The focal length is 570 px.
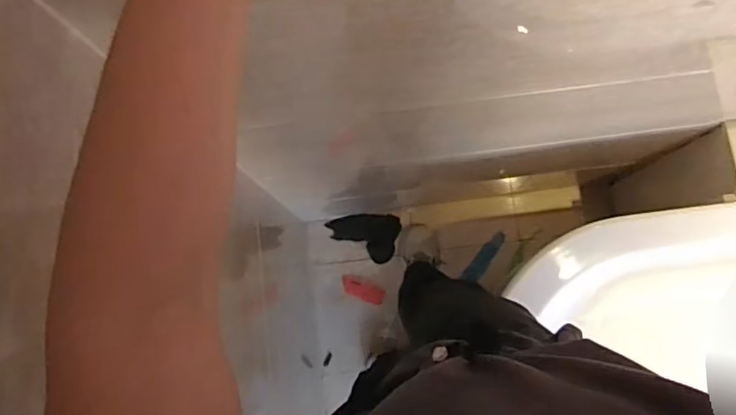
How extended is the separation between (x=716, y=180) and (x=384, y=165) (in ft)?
2.548

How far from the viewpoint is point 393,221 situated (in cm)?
148.8

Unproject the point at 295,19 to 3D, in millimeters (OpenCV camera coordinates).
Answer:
(-178, -472, 1418)

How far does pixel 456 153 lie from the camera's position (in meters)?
0.998

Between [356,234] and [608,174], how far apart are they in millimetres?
700

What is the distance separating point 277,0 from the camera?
1378mm

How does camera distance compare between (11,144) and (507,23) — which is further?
(507,23)

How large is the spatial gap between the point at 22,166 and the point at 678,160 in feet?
3.939

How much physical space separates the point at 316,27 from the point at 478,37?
0.935 m

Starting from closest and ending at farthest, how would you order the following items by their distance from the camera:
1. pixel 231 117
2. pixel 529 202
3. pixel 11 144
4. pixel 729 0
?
pixel 231 117 < pixel 11 144 < pixel 729 0 < pixel 529 202

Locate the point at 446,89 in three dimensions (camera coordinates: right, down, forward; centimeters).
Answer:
(10.0, -14.9, 70.7)

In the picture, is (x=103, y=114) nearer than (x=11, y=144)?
Yes

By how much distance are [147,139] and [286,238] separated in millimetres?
1183

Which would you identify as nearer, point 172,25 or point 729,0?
point 172,25

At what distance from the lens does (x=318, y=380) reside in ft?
4.615

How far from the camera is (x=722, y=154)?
99.8 centimetres

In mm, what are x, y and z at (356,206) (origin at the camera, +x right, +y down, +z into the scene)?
(-27, -3, 1506)

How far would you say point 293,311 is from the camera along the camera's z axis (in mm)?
1431

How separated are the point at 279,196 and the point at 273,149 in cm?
12.2

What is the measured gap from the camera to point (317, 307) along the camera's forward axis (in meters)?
1.451

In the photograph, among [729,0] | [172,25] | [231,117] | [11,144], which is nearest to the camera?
[172,25]

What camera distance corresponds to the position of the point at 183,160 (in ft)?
0.881

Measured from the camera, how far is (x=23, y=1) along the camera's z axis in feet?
1.316
